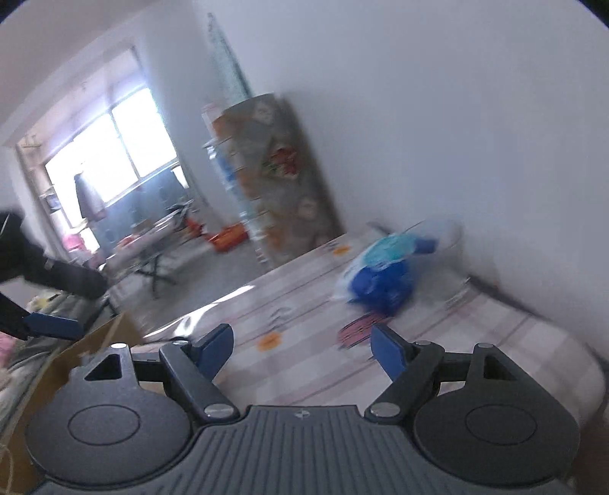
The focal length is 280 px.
How much distance lies between the checked cloth at (305, 305) and the blue-and-white soft pack at (385, 272), point to point?
(a) 14 cm (b) 23 cm
Answer:
(a)
How much distance lies between the surface at (320, 401) and the surface at (544, 254), point to point?
(a) 25 cm (b) 39 cm
Answer:
(a)
How much distance lies between the surface at (141, 105) and the surface at (188, 115), point to point?
(a) 44 cm (b) 161 cm (c) 84 cm
Answer:
(b)
How much distance lies between the surface at (204, 222) and the surface at (343, 145), point to point?
(a) 656 cm (b) 131 cm (c) 224 cm (d) 383 cm
Answer:
(c)
